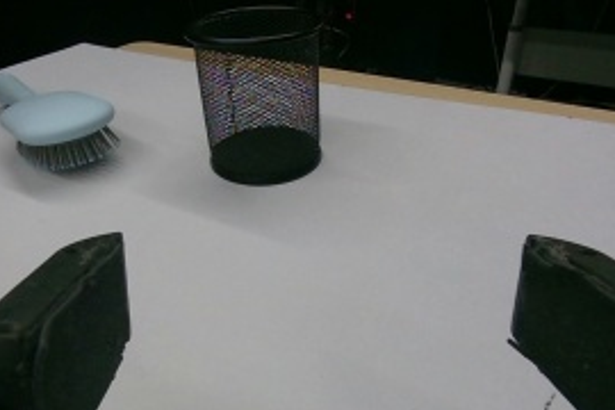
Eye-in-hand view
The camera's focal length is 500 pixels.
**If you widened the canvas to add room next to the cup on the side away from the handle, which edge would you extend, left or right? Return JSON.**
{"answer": "right"}

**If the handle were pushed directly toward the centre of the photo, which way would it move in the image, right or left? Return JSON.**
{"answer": "right"}

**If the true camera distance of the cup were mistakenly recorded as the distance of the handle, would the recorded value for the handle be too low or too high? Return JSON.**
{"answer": "too low"}

